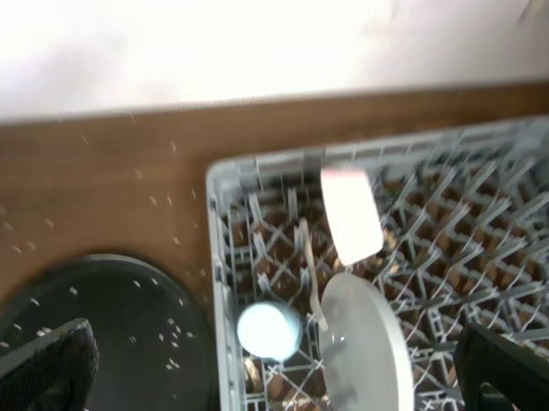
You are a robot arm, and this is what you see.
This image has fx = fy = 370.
depth at the point at (492, 203) (millimeters) = 552
the point at (317, 333) distance to camera (millimeters) = 500
depth to the point at (98, 289) (millimeters) = 554
the point at (332, 354) observed depth (millimeters) = 452
